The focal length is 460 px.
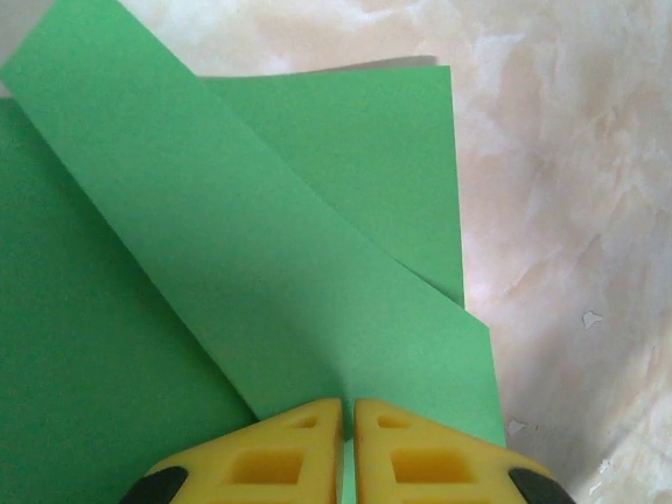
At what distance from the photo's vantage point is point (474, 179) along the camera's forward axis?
11.4 centimetres

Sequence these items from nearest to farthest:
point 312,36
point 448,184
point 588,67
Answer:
point 312,36
point 448,184
point 588,67

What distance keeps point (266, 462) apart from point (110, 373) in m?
0.028

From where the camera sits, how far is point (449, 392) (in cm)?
11.7

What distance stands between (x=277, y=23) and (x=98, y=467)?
76mm

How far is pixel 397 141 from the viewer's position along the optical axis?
96 millimetres

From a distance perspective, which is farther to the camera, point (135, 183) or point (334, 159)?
point (334, 159)

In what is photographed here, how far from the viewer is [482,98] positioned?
112mm

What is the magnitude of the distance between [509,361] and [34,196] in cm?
12.3

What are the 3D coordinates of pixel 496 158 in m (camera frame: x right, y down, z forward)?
(0.042, -0.024, 0.118)

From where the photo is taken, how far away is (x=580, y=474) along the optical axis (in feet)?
0.577

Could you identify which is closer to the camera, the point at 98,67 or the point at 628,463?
the point at 98,67

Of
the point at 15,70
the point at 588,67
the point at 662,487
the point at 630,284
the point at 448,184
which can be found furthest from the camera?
the point at 662,487

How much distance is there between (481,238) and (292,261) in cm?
5.7

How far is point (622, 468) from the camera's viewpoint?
204 mm

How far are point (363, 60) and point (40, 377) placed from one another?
2.99 inches

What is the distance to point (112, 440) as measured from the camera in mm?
71

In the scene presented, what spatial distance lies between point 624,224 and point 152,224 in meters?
0.173

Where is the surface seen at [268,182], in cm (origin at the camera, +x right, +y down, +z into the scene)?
(-1.1, -1.2, 7.9)

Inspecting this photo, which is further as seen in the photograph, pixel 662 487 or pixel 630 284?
pixel 662 487

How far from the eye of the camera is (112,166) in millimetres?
64

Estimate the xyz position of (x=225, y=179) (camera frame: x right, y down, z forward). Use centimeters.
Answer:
(-1.8, -1.2, 7.4)

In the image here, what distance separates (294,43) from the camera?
0.260 ft
